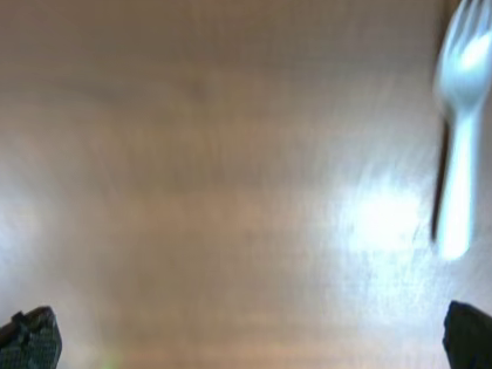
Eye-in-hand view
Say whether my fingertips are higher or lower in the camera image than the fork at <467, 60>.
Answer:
lower
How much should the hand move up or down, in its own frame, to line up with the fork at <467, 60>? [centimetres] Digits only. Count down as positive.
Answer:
-5.1
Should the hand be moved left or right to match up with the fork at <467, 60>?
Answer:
right
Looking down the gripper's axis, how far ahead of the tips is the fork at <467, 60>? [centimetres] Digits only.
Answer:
12.7
